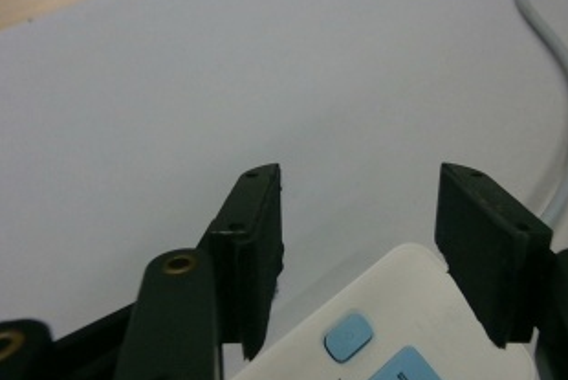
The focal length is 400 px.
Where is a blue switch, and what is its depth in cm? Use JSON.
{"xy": [350, 335], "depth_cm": 15.3}
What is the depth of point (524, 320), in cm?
7.4
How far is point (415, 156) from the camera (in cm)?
23.4
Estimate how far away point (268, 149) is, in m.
0.235
